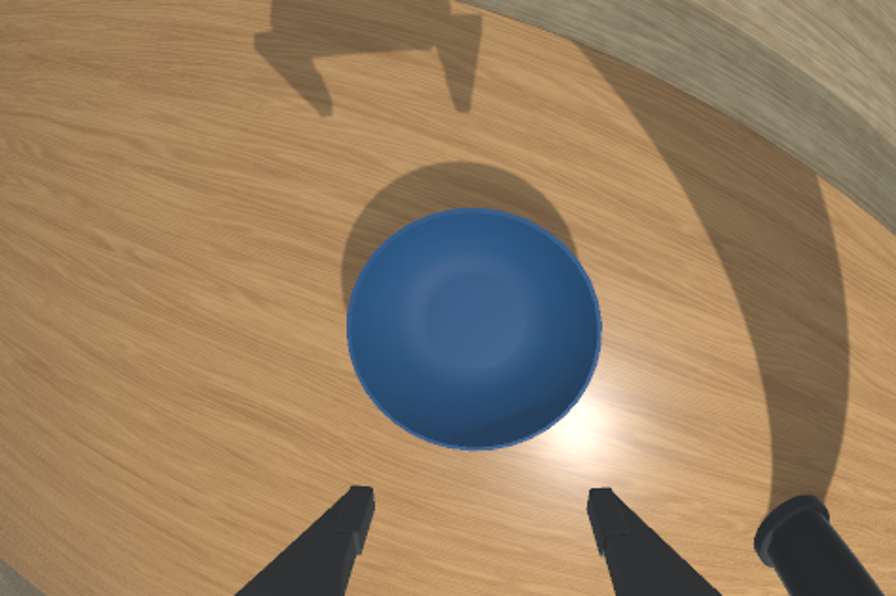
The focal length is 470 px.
The gripper tips — how far from the surface at column 686, row 171 (mm)? Write numbers in words.
Answer:
Two hundred seventy-two millimetres
Would you say the surface at column 677, row 445 is left or right of the gripper?
Answer:
Right
How much farther forward along the tool axis is the bowl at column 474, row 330 than the fingertips (mm)? Write numbers in words.
Answer:
One hundred ninety-nine millimetres
Report fingertip-to-surface at column 752, row 415 range. Use mm. Write numbers in words.
Answer:
Three hundred nineteen millimetres
Give me the side offset to the bowl, measured from the fingertips. Use mm. Write numbers in words.
Answer:
Left by six millimetres
